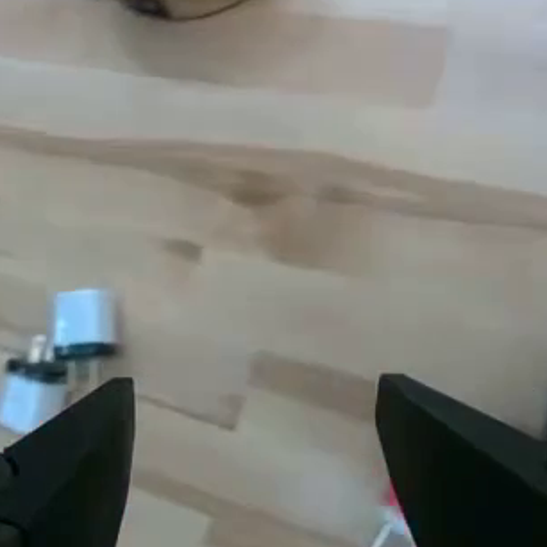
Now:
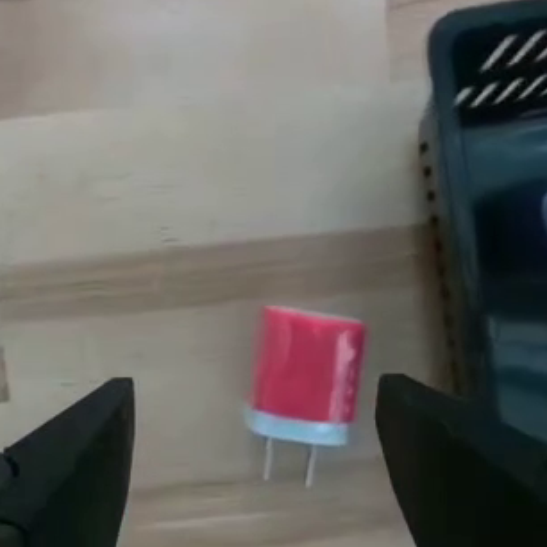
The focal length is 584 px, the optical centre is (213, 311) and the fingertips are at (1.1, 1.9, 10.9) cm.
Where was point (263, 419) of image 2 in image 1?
[388, 512]
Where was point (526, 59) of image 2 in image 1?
out of view
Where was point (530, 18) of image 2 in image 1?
out of view
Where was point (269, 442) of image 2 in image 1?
[385, 529]
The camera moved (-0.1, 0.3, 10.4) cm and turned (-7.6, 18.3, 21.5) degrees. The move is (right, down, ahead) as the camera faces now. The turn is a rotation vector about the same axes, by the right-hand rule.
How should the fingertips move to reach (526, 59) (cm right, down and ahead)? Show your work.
Match in image 1: out of view, so can't triangulate
Estimated depth ~ 14.2 cm
Right of the camera = (x - centre x) * depth / focal length = (526 - 213) * 14.2 / 584 = 7.6 cm
Down from the camera = (y - centre y) * depth / focal length = (59 - 311) * 14.2 / 584 = -6.1 cm
From the fingertips = (right, down, depth) - fingertips = (7.6, -6.1, 14.2) - (1.1, 1.9, 10.9) = (6.5, -8.0, 3.3) cm
Would closing now pinch that exact spot? no
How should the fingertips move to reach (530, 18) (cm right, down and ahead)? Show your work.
Match in image 1: out of view, so can't triangulate
Estimated depth ~ 12.5 cm
Right of the camera ~ 6.9 cm
Down from the camera ~ -6.4 cm
From the fingertips = (right, down, depth) - fingertips = (6.9, -6.4, 12.5) - (1.1, 1.9, 10.9) = (5.8, -8.3, 1.6) cm
Would closing now pinch that exact spot? no
